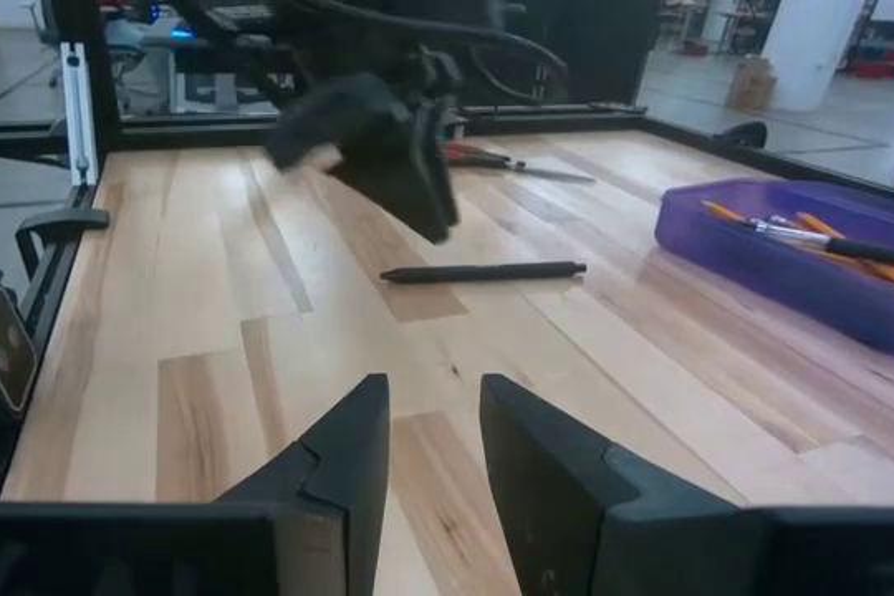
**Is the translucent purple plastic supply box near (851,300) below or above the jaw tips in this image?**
above

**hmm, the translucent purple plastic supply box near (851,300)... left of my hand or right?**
right

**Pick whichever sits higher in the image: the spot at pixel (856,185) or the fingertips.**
the spot at pixel (856,185)

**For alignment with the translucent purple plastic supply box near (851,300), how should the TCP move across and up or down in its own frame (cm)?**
27.0 to the right / 5.7 down

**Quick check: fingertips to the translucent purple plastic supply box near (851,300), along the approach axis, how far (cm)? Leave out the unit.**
20.4

